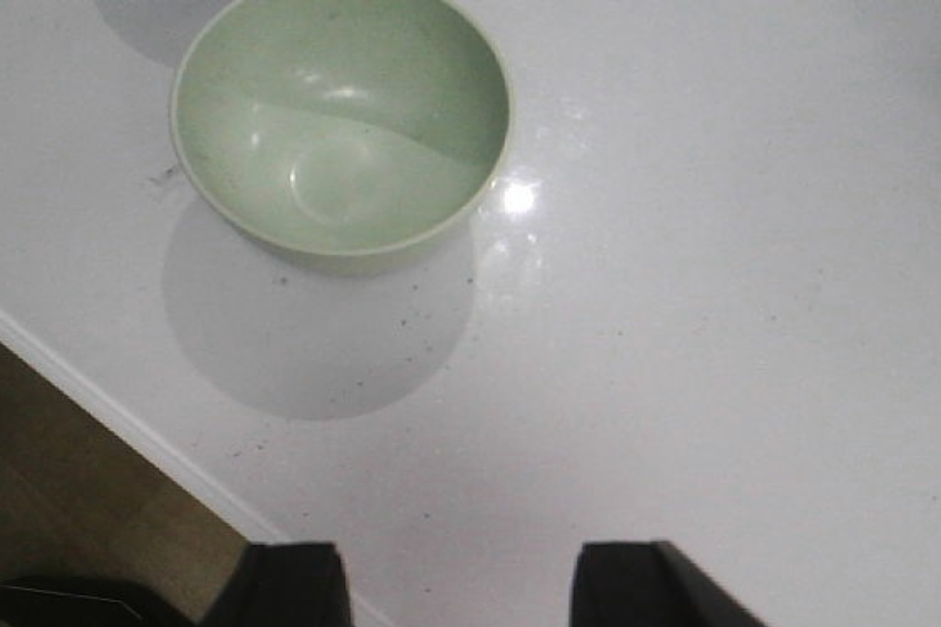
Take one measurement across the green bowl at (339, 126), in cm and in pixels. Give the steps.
Physical size ≈ 12.9 cm
Edges: (171, 128), (507, 128)
Apparent size = 507 - 171 = 336 px
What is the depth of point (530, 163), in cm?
39.1
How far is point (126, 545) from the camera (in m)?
1.029
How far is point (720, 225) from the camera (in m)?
0.386
